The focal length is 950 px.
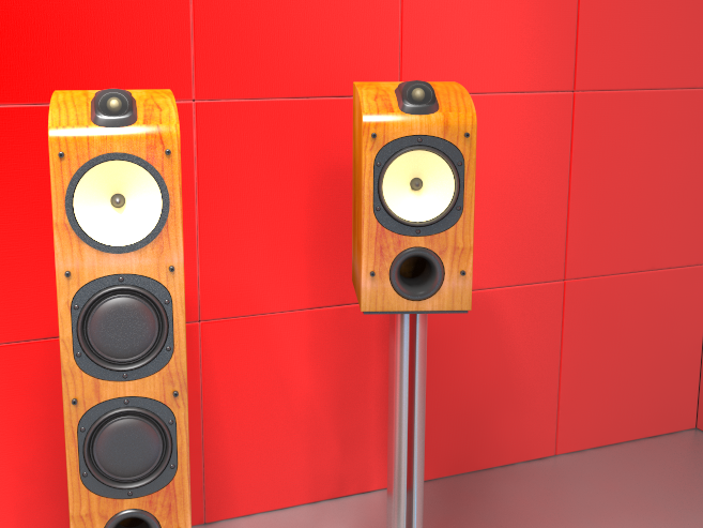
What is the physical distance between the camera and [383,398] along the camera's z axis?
2403mm

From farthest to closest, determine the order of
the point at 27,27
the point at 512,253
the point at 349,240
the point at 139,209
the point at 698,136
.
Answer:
the point at 698,136
the point at 512,253
the point at 349,240
the point at 27,27
the point at 139,209

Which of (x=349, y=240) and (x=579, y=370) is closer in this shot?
(x=349, y=240)

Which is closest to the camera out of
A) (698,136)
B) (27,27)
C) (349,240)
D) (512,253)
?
(27,27)

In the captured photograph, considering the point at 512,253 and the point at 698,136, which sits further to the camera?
the point at 698,136

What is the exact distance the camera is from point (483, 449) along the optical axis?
2563 millimetres

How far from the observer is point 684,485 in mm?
2507

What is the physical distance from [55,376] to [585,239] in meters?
1.40

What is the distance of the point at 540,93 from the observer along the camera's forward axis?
94.6 inches

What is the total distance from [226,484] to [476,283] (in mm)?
799

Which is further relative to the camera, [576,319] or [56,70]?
[576,319]

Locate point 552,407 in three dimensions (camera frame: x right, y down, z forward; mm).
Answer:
(549, 391, 2630)

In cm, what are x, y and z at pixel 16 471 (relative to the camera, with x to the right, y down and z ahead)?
(-73, 45, 206)

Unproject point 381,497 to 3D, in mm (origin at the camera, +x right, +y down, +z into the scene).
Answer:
(75, 587, 2419)

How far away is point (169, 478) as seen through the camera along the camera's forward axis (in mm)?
1623

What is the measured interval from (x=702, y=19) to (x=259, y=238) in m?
1.36

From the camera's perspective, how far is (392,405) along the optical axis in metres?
1.88

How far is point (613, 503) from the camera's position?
2405 millimetres

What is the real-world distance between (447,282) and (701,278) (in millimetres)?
1312

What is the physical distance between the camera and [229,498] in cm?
229

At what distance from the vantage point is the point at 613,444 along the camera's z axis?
275 cm

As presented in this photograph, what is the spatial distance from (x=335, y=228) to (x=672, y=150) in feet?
3.31

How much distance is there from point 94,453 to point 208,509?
742 mm
